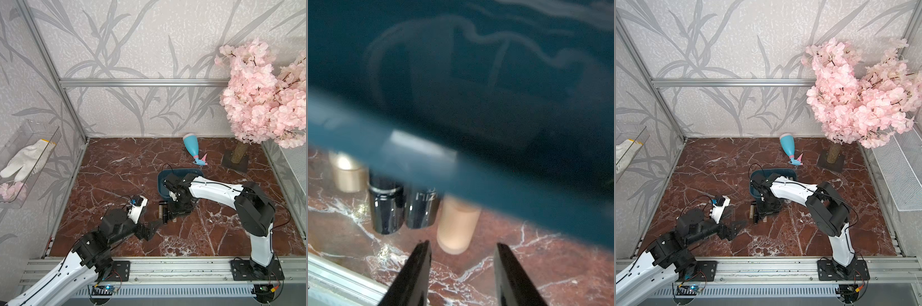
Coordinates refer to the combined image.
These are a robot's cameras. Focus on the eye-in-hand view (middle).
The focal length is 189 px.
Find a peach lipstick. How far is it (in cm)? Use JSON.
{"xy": [457, 227], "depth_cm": 9.8}
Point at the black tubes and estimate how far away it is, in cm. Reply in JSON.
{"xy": [402, 207], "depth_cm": 10.6}
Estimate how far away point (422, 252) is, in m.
0.084
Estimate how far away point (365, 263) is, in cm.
19.0
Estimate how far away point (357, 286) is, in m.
0.225
